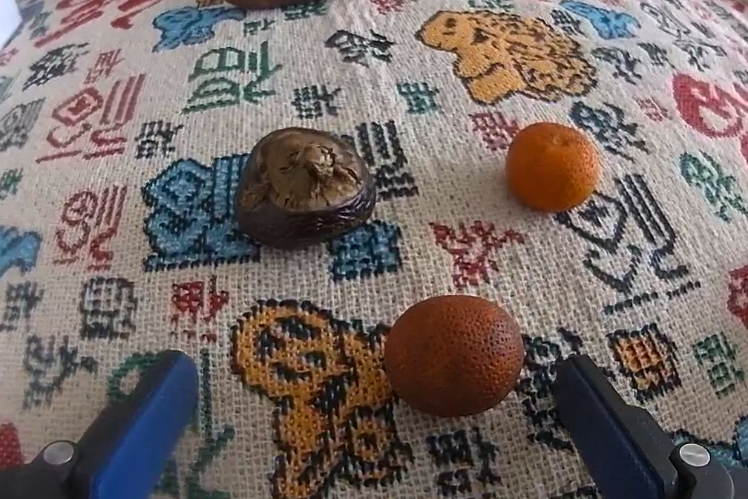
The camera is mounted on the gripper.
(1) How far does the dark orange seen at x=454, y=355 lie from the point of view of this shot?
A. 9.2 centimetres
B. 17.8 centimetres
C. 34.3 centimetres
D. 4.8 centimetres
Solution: A.
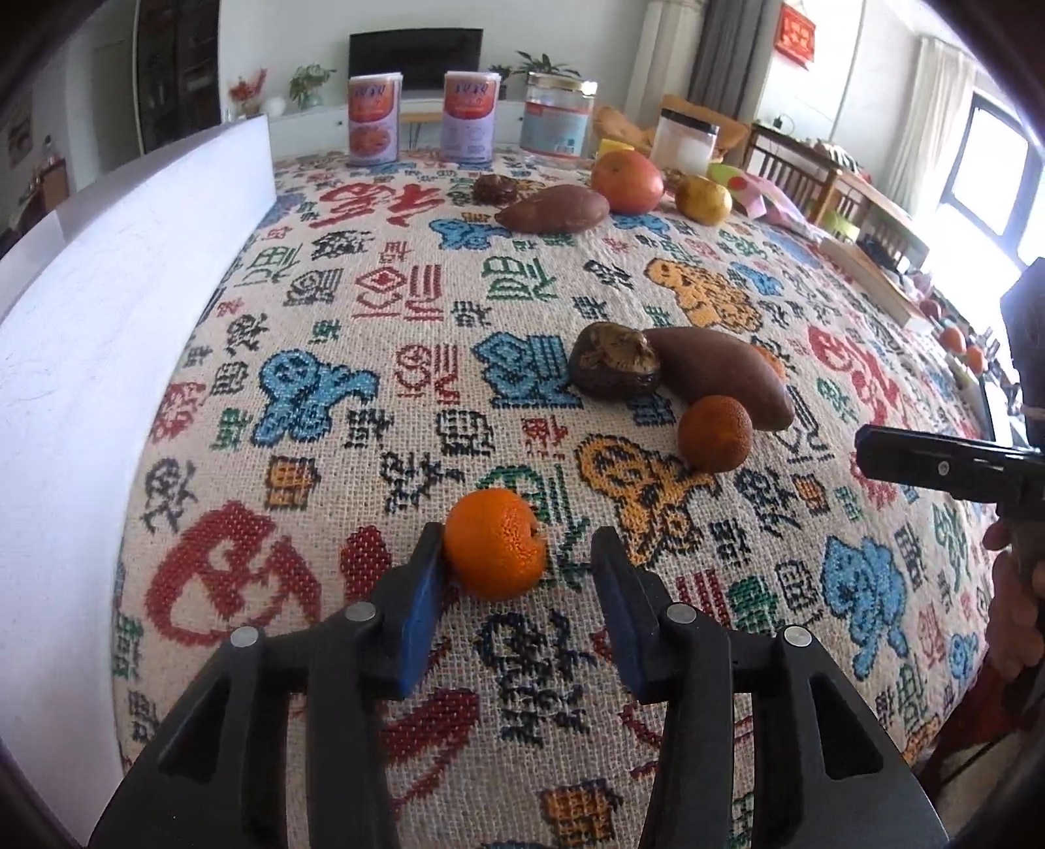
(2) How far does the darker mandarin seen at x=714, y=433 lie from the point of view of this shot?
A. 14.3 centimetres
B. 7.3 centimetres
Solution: A.
